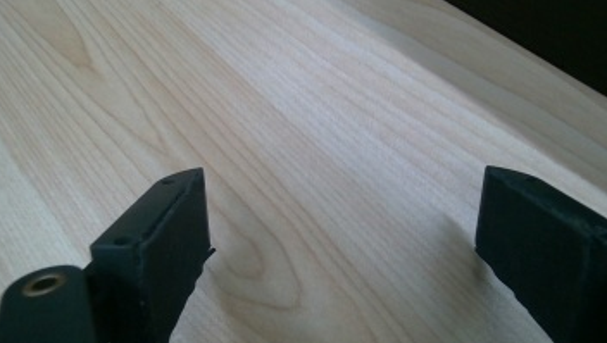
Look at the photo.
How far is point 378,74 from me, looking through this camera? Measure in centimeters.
13.3
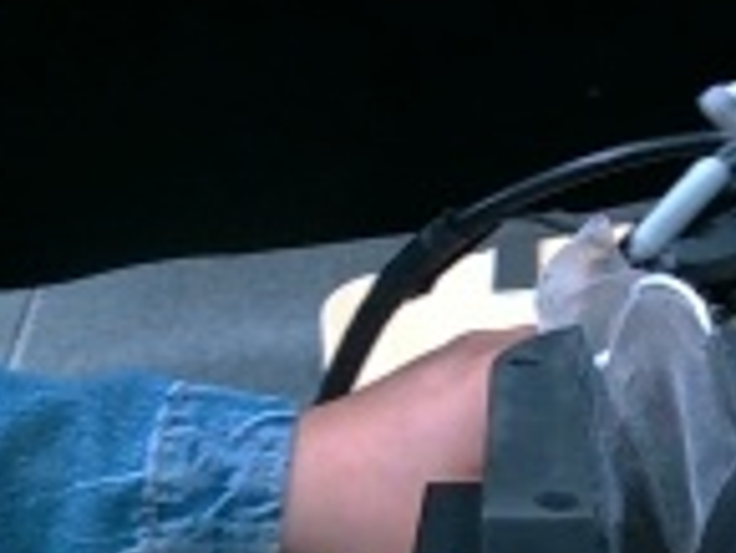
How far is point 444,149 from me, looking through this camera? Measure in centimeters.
123.9
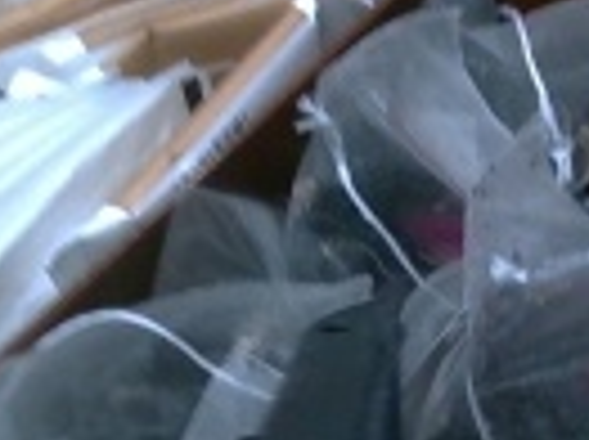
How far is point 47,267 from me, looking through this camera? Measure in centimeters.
13.3
